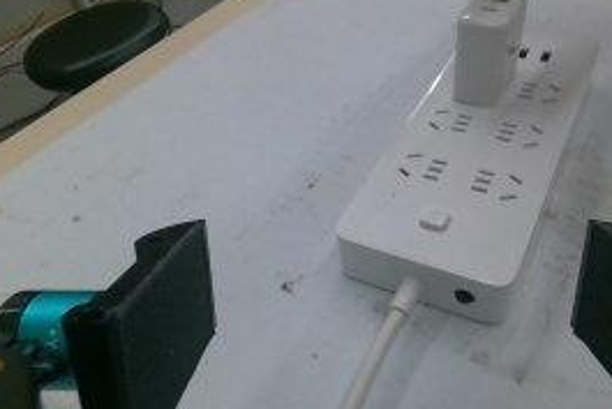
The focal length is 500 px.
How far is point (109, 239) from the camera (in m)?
0.299
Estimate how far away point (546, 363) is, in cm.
21.4
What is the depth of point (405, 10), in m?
0.455
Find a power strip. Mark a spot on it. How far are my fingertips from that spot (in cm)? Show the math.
Where the fingertips would meet: at (391, 278), depth ≈ 11.4 cm
Power strip: at (439, 220), depth ≈ 23.4 cm
Ahead = object depth − fingertip depth = 23.4 − 11.4 = 12.0 cm
Right of the fingertips ≈ 3.3 cm
Down from the fingertips ≈ -1.9 cm
Distance = √(ahead² + right² + down²) = √(12.0² + 3.3² + (-1.9)²) = 12.6 cm
